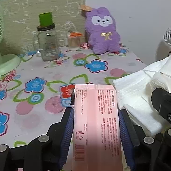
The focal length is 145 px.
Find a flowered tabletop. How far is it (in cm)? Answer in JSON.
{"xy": [18, 99], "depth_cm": 37.3}
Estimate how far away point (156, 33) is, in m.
0.781
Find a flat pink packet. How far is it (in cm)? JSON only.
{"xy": [97, 129], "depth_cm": 11.0}
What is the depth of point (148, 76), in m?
0.132
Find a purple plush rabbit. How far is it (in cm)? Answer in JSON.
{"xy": [103, 30], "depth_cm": 56.7}
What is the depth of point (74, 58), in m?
0.562
